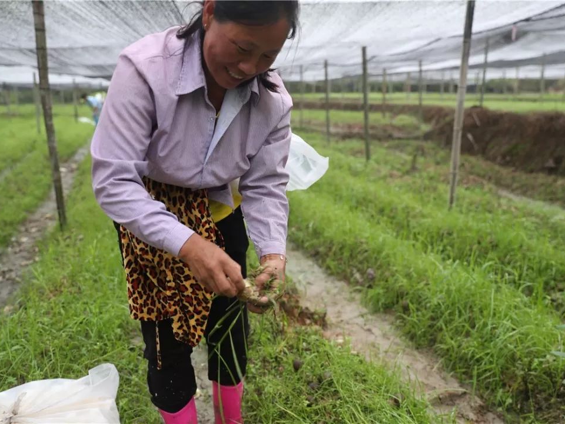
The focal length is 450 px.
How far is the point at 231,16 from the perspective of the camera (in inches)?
42.3

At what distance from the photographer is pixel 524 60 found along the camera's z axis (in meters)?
10.4

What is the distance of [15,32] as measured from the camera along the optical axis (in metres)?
5.18

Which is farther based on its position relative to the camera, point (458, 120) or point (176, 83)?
point (458, 120)

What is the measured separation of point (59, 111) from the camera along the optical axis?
2824 centimetres

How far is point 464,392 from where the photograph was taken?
7.77ft

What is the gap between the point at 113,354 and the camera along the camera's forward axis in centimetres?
239

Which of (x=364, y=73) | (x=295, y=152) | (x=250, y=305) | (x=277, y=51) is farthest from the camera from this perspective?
(x=364, y=73)

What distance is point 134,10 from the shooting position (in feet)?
13.9

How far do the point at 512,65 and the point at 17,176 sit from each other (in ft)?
38.2

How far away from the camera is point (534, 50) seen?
25.9 feet

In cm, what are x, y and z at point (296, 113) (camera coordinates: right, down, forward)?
(76, -513, 2350)

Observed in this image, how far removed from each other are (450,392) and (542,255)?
172cm

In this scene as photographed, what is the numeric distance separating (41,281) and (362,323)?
2.24m

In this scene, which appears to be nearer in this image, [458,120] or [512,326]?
[512,326]

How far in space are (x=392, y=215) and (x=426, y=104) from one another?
47.5 feet

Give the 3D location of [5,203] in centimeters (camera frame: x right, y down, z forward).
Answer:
(-330, -10, 546)

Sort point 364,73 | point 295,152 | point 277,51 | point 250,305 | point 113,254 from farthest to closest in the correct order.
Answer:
point 364,73, point 113,254, point 295,152, point 250,305, point 277,51

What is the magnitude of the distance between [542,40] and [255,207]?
7.23 meters

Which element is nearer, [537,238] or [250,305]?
[250,305]

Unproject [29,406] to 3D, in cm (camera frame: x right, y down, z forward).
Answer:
(-87, 66, 156)

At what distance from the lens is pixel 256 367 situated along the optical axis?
2326 millimetres

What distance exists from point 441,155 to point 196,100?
358 inches
